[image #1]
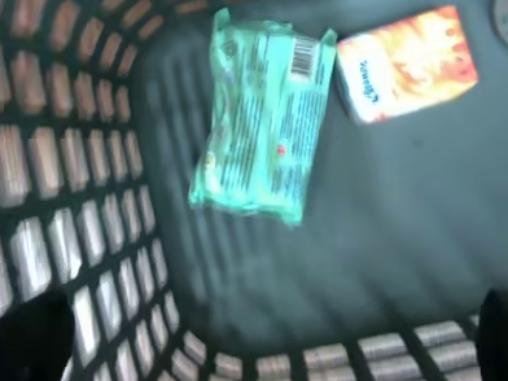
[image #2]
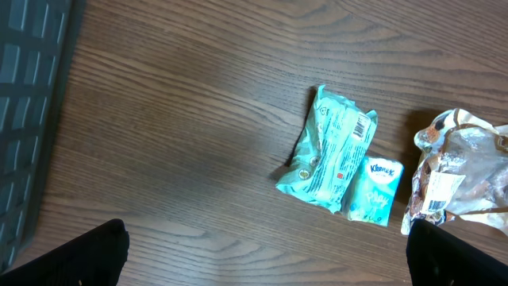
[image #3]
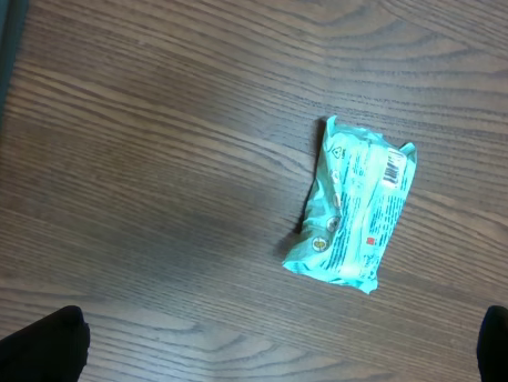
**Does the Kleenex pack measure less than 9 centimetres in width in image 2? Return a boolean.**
True

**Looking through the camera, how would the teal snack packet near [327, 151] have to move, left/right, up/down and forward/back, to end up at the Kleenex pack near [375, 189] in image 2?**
Right: 4.9 centimetres, down: 4.0 centimetres, back: 0.5 centimetres

